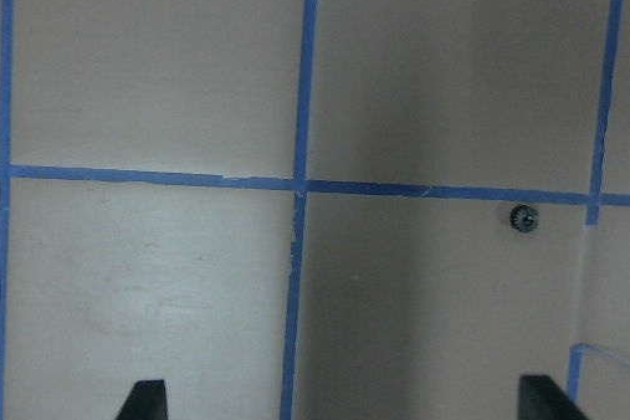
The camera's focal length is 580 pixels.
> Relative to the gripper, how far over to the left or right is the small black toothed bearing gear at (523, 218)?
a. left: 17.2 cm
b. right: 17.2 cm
b
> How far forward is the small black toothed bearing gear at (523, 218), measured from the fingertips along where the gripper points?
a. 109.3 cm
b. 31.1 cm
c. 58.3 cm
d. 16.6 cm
b
